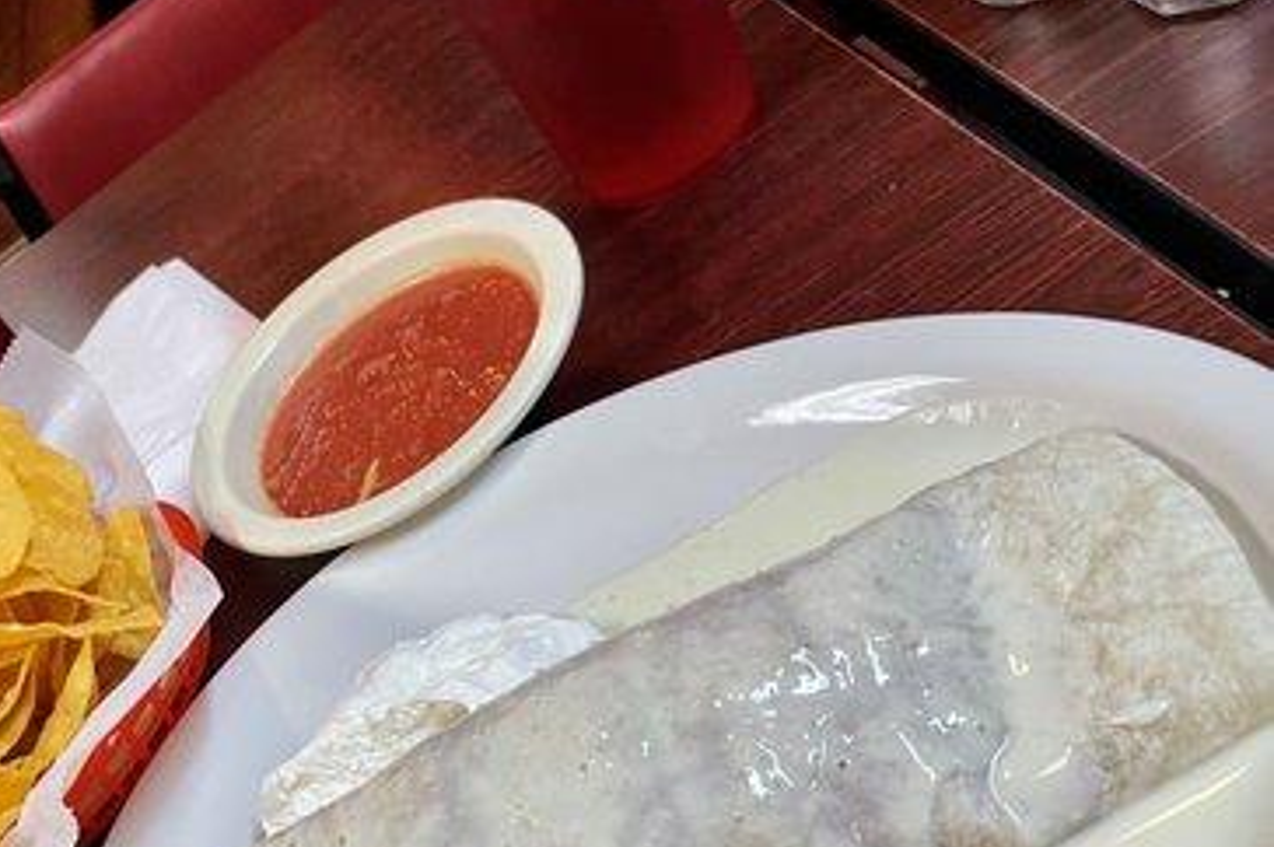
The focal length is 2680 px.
**Question:** How far away does the red plastic basket sit from the point where this was shot (cm)? Roughly is fine.
**Answer:** 81 cm

**Question:** Length of the straight line joining the red plastic basket at column 141, row 719 and the spot at pixel column 439, row 540 (cm)? Roughly is fine.
**Answer:** 11 cm

**Question:** Identify the one closer to the camera: the spot at pixel column 873, row 582 or the spot at pixel column 15, row 488.
**Answer:** The spot at pixel column 873, row 582

**Question:** How far would I have to move to get from the spot at pixel column 1261, row 12 to the spot at pixel column 15, row 488 in a straight line (cm)? Roughly is fine.
**Answer:** 39 cm

**Question:** What's the range from the camera to the spot at pixel column 439, row 540 (cm)? Roughly is fine.
**Answer:** 82 cm

**Question:** In this picture, how far from the camera is the spot at pixel column 1261, row 12 (cm)? Roughly is fine.
**Answer:** 78 cm

